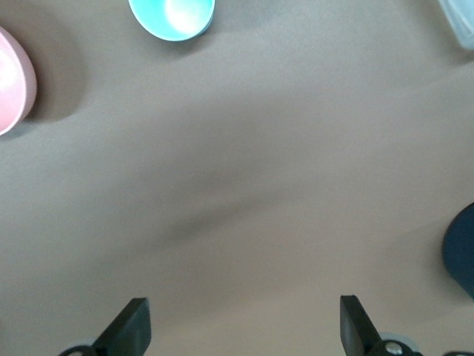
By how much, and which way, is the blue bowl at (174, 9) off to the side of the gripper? 9.0 cm left.
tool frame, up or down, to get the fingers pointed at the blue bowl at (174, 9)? Up.
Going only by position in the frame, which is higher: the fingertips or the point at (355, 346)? The fingertips.
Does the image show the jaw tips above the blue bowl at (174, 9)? No.
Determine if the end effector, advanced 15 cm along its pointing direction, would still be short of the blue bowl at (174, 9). Yes.
